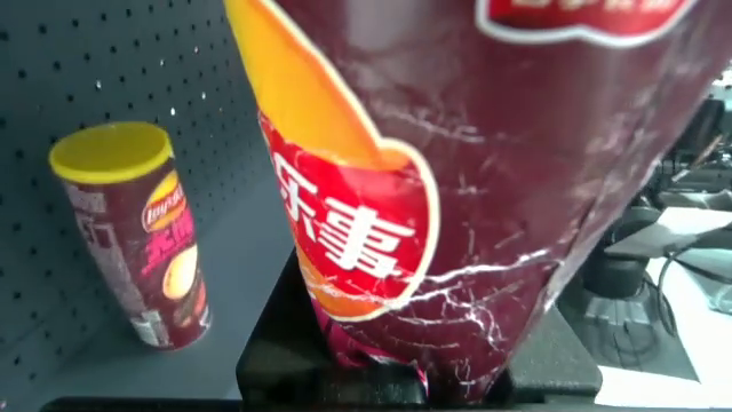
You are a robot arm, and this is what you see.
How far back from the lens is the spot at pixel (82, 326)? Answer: 31.4 cm.
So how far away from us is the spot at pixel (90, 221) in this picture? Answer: 22.6 cm.
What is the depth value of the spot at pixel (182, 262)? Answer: 28.1 cm.
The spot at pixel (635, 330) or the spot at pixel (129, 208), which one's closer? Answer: The spot at pixel (129, 208).
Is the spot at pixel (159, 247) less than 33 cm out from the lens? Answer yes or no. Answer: Yes.
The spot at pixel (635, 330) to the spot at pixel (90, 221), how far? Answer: 53.8 cm.
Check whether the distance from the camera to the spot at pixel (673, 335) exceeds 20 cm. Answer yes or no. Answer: Yes.
